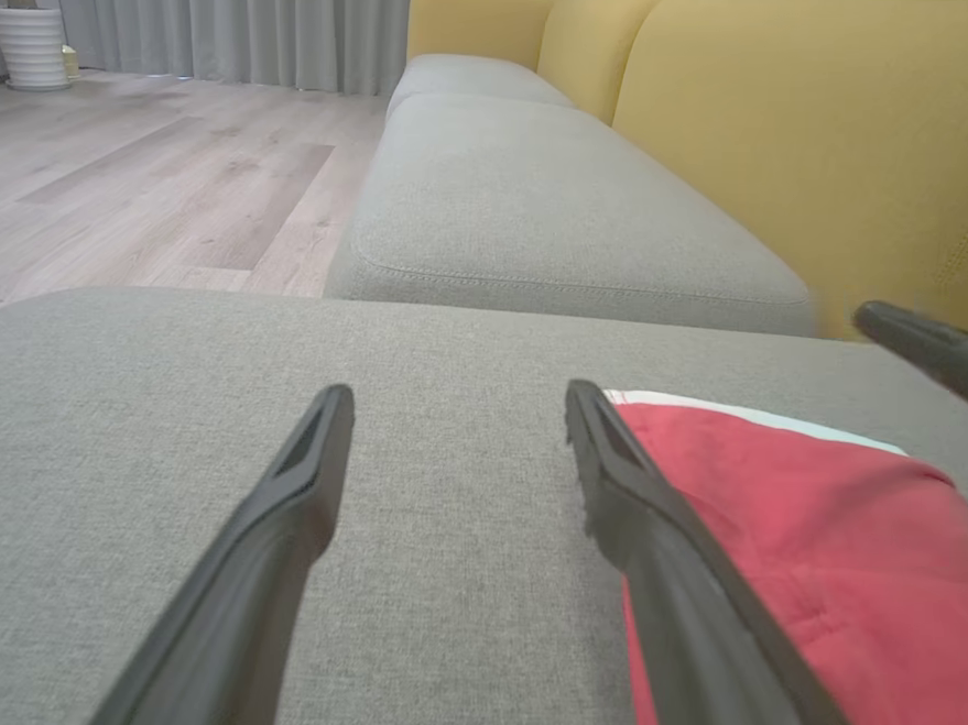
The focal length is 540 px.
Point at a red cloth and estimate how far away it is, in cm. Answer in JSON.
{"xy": [839, 523], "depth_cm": 18.7}
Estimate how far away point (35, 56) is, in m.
2.55
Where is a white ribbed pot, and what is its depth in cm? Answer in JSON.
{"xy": [28, 30], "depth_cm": 247.7}
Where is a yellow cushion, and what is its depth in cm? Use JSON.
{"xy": [909, 121], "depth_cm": 56.0}
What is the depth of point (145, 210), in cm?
147.3
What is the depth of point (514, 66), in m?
2.34
